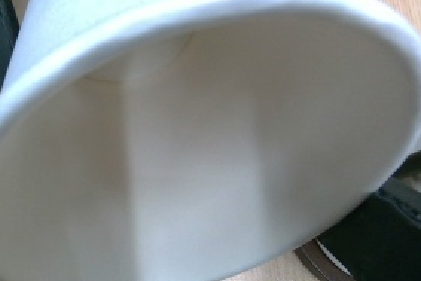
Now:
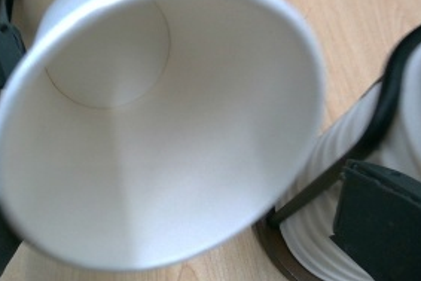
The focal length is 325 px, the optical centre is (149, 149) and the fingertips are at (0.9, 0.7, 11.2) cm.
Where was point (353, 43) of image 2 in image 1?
[412, 5]
